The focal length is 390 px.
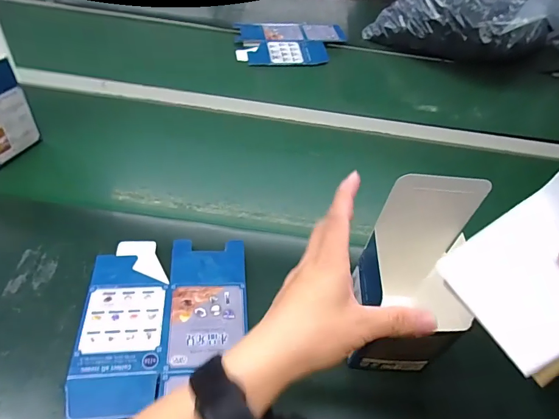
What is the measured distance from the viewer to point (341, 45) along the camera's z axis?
2.642 ft

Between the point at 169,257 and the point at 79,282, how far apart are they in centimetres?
9.4

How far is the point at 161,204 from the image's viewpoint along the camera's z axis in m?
0.50

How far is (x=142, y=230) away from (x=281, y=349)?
28.2 cm

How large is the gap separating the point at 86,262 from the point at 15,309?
0.08m

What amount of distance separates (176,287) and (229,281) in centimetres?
5.6

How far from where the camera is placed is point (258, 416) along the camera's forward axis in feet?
0.71

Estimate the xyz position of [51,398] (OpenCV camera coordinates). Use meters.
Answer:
(-0.200, 0.166, 0.339)

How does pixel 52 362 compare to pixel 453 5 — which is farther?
pixel 453 5

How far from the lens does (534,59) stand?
865 millimetres

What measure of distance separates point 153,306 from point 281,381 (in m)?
0.21

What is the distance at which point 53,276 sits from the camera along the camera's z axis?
0.41 metres

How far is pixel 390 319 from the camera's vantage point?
24.7 centimetres

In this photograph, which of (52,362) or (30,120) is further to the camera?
(30,120)

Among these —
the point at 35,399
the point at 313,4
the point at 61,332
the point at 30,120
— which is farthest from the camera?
the point at 313,4

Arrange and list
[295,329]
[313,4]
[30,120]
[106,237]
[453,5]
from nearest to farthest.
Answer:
[295,329]
[106,237]
[30,120]
[453,5]
[313,4]

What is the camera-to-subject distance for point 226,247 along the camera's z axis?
44.8 cm

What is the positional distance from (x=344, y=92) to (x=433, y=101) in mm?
206

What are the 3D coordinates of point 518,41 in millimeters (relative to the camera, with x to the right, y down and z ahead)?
(451, -316, 728)

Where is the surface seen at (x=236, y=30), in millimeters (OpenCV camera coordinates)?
(-89, -370, 798)

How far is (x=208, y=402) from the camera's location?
206mm

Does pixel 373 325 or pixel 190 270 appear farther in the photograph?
pixel 190 270

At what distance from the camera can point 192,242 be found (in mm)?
444
